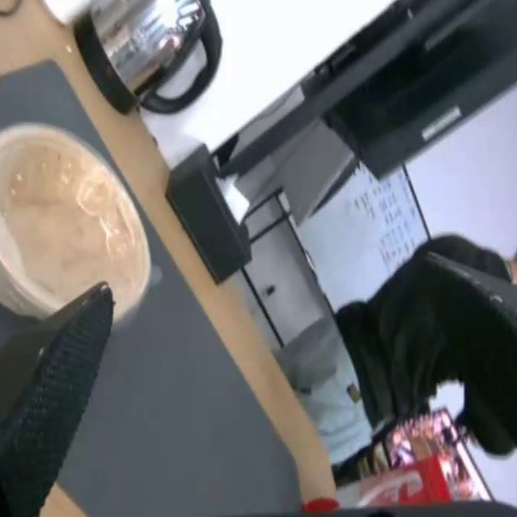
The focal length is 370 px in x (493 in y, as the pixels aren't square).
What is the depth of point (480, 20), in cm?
88.4
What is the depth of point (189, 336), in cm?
59.9
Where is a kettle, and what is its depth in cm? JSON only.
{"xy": [138, 34], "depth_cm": 63.2}
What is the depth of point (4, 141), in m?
0.283
